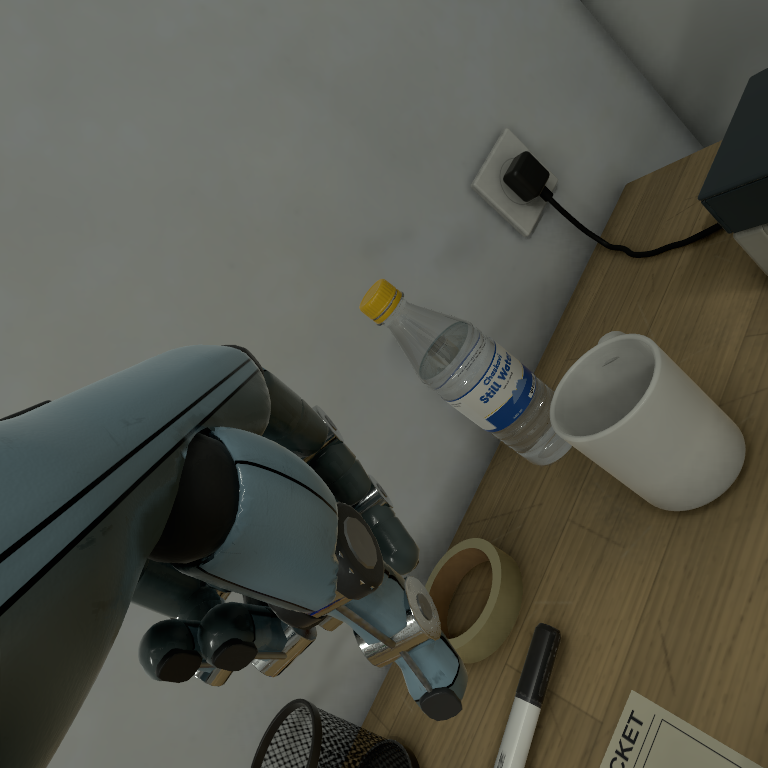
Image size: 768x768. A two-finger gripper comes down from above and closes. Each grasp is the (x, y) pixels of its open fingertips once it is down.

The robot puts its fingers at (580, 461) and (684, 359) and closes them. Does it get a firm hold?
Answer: Yes

